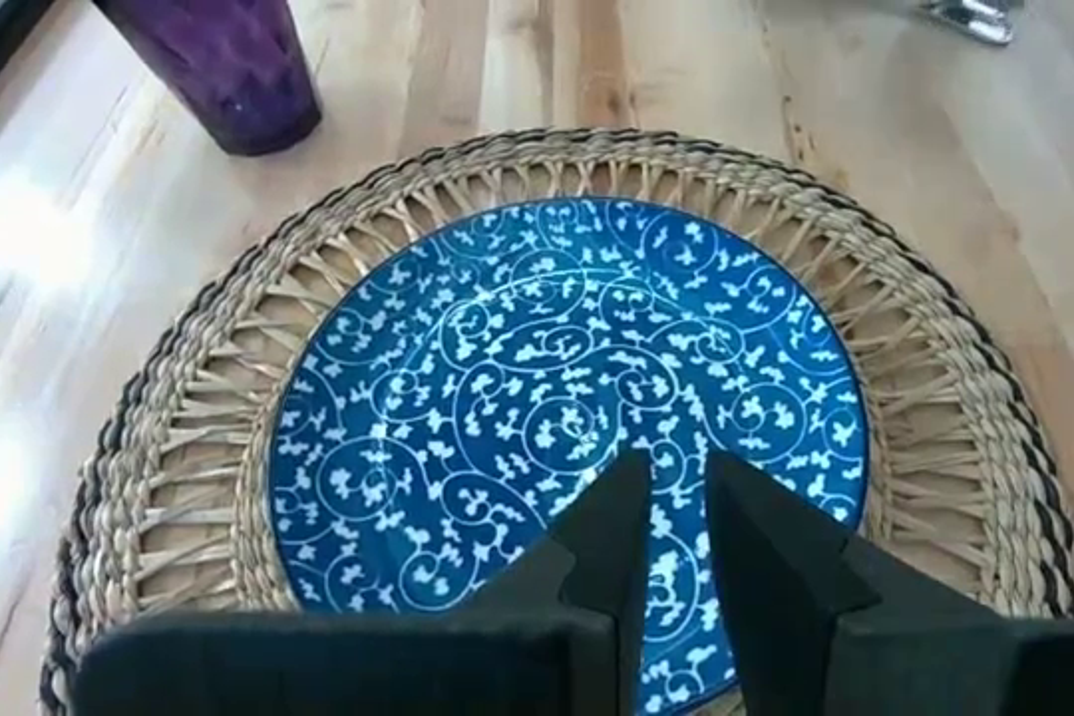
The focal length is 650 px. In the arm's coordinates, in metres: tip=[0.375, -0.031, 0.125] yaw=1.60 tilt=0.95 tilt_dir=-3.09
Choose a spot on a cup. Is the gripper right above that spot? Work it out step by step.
Cup: pixel (203, 72)
Going straight down, the gripper lands at: (666, 631)
Error right in the picture ≈ -0.225 m
Error up in the picture ≈ 0.264 m
Picture right, in the arm's axes = (cos(yaw), sin(yaw)) = (cos(1.60), sin(1.60)) = (-0.029, 1.000)
Picture up, in the arm's axes = (-sin(yaw), cos(yaw)) = (-1.000, -0.029)
Move = error right × picture right + error up × picture up = -0.225 × (-0.029, 1.000) + 0.264 × (-1.000, -0.029) = (-0.257, -0.233) m
Goal = tip + move = (0.375, -0.031) + (-0.257, -0.233) = (0.118, -0.264) m
Length of the move = √((-0.257)² + (-0.233)²) = 0.347 m
Lined up (within 0.02 m)? 0.347 ≥ 0.02, so no
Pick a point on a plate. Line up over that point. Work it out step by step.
Plate: pixel (571, 398)
Going straight down, the gripper lands at: (666, 631)
Error right in the picture ≈ -0.034 m
Error up in the picture ≈ 0.086 m
Picture right, in the arm's axes = (cos(yaw), sin(yaw)) = (cos(1.60), sin(1.60)) = (-0.029, 1.000)
Picture up, in the arm's axes = (-sin(yaw), cos(yaw)) = (-1.000, -0.029)
Move = error right × picture right + error up × picture up = -0.034 × (-0.029, 1.000) + 0.086 × (-1.000, -0.029) = (-0.085, -0.036) m
Goal = tip + move = (0.375, -0.031) + (-0.085, -0.036) = (0.290, -0.067) m
Length of the move = √((-0.085)² + (-0.036)²) = 0.092 m
Lined up before moving (within 0.02 m)? 0.092 ≥ 0.02, so no
